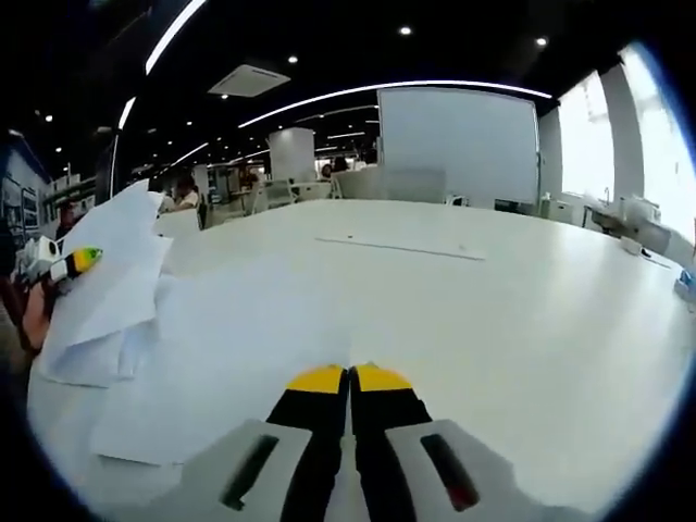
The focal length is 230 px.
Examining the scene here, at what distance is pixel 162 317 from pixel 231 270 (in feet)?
0.433

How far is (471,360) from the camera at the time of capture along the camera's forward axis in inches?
5.16

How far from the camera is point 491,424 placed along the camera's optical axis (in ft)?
0.271

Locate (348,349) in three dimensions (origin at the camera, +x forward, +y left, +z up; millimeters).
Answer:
(154, 0, -60)

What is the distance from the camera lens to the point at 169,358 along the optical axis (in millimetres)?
131

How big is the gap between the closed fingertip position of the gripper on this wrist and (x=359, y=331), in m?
0.046

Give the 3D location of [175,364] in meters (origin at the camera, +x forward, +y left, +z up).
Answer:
(0.126, 0.133, -0.077)

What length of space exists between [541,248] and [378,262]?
347 millimetres

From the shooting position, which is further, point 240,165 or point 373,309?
point 240,165

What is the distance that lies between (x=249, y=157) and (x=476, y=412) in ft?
18.495

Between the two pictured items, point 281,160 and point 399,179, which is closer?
point 399,179

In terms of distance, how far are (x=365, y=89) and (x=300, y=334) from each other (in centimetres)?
450.2

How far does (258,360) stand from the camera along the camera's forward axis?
0.143 metres

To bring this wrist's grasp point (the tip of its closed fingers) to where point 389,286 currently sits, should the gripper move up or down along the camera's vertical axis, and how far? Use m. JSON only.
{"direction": "up", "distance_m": 0.032}

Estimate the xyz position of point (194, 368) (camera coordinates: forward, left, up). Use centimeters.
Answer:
(12.7, 11.3, -7.6)

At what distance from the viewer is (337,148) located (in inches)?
191.90

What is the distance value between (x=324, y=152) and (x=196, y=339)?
562.2cm

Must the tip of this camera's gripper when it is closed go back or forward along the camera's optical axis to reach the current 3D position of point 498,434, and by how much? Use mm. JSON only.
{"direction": "back", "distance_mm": 52}

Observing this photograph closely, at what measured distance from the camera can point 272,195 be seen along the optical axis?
338.4cm

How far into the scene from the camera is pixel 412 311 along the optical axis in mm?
194

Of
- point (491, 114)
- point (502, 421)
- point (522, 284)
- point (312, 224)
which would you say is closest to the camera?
point (502, 421)

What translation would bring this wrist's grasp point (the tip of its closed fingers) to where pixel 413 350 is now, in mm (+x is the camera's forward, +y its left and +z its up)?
(21, -34, -5)

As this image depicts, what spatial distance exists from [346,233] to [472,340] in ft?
1.129

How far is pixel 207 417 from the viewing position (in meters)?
0.092

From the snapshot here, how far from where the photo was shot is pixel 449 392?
0.363 ft

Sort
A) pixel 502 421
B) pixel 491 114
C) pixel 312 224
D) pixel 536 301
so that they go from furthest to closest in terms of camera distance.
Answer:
pixel 491 114 → pixel 312 224 → pixel 536 301 → pixel 502 421
